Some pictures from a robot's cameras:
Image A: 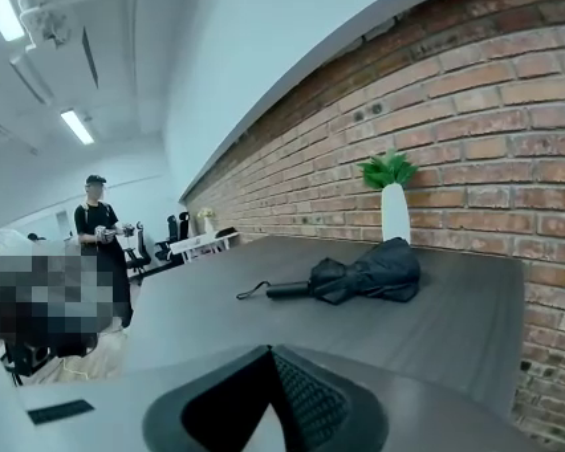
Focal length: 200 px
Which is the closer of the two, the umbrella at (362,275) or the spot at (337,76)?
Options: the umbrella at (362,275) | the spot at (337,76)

the umbrella at (362,275)

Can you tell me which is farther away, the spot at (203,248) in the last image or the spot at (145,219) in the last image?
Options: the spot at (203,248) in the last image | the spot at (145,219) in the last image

the spot at (145,219) in the last image

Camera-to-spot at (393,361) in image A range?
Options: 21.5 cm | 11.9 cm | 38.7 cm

21.5 cm

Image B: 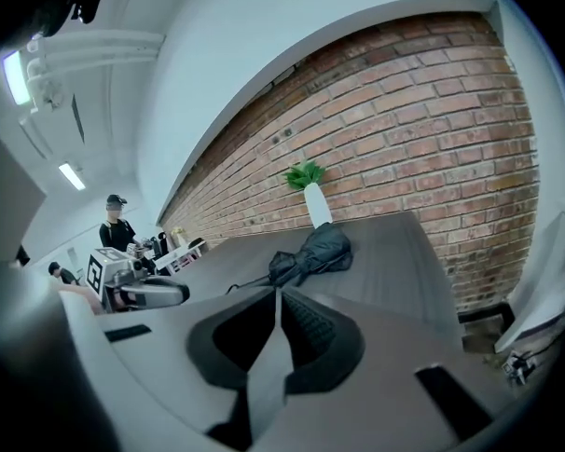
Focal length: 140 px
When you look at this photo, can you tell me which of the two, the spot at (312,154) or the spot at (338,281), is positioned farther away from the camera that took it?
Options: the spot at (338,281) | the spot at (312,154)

the spot at (312,154)

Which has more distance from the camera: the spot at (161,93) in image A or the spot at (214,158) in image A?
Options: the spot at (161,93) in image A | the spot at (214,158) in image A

the spot at (161,93) in image A

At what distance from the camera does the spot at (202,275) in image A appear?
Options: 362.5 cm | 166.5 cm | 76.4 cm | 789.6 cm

76.4 cm

